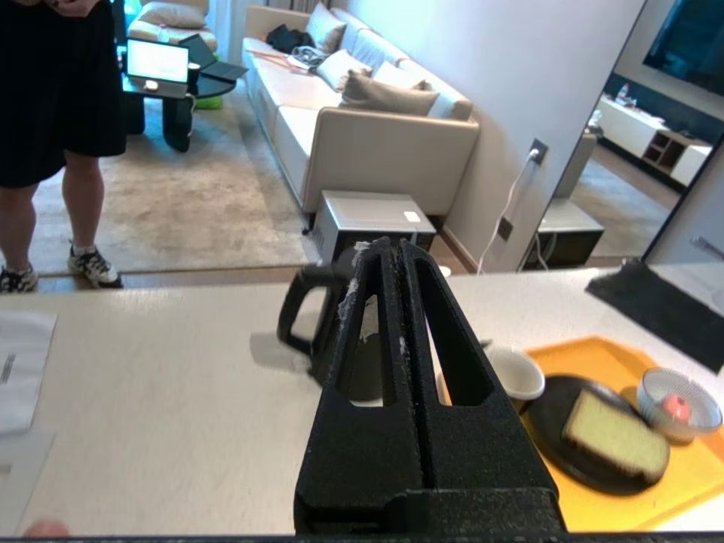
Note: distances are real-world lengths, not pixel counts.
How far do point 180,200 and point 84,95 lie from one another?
1.153 m

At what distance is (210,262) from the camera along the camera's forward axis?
2228mm

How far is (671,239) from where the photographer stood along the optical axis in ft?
4.984

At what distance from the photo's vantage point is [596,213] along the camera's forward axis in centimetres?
345.9

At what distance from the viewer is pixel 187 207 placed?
101.10 inches

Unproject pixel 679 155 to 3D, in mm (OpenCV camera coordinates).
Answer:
(2527, -922, 3908)

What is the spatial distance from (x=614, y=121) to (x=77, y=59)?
438.0 centimetres

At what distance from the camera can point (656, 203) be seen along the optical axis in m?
3.862

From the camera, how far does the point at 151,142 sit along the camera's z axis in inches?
122.06

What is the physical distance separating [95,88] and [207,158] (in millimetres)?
1593

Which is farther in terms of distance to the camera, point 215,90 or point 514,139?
point 215,90

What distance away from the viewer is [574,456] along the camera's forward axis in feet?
2.211

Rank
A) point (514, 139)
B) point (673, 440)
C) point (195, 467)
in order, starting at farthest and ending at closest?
1. point (514, 139)
2. point (673, 440)
3. point (195, 467)

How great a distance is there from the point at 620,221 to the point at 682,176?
0.868m

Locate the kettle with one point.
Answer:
(306,323)

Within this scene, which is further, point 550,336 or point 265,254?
point 265,254

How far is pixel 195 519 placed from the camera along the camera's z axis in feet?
1.682

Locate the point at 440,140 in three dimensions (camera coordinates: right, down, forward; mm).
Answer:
(386, -650, 2427)
